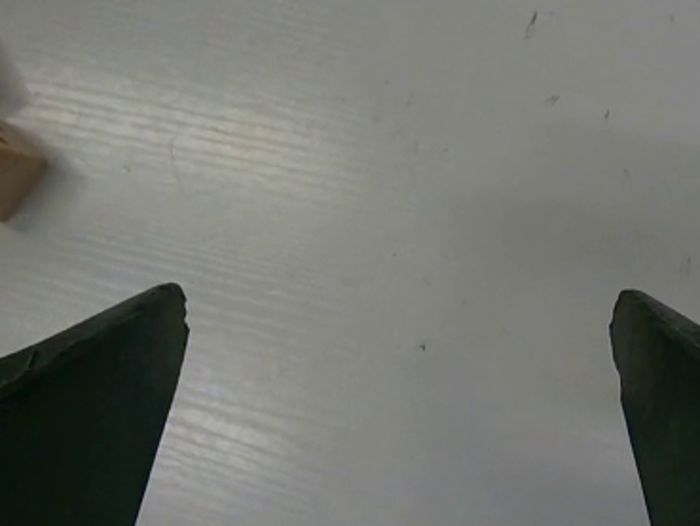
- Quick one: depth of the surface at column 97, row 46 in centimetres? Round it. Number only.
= 29
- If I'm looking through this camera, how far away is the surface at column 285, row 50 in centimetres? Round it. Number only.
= 28
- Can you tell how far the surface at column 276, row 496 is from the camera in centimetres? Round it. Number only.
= 27
